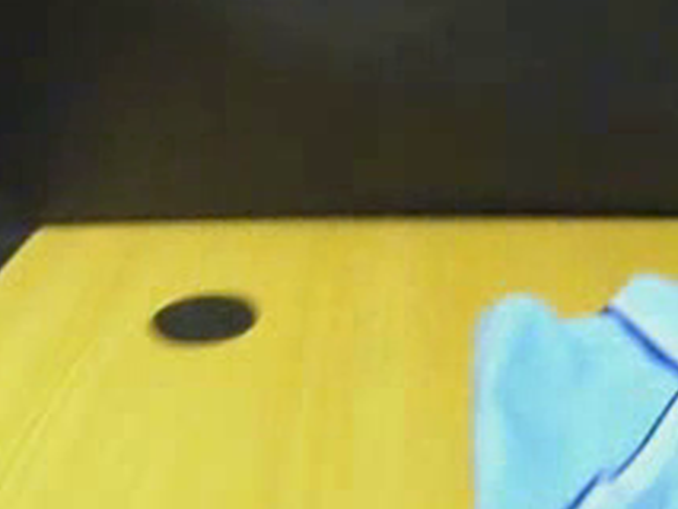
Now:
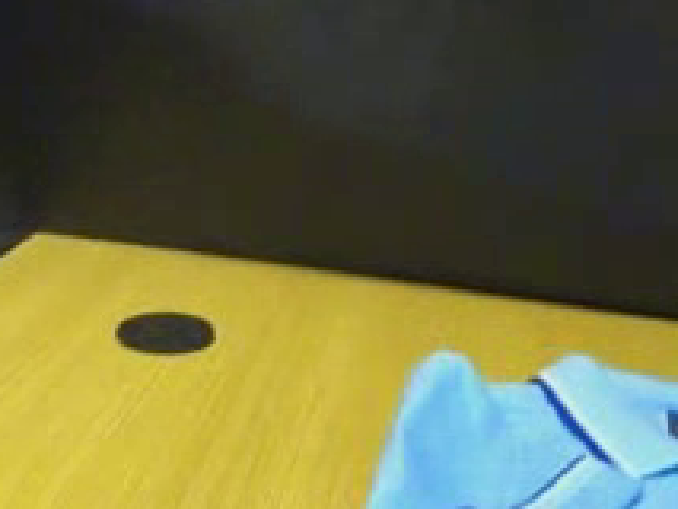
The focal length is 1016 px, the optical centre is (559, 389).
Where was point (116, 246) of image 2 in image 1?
[126, 229]
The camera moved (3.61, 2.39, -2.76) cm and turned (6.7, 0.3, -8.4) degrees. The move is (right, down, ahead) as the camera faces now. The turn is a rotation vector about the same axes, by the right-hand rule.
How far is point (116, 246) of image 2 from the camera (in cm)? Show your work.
Match in image 1: (126, 229)
Lens distortion: too large to triangulate
Depth by eye ≈ 59.4 cm
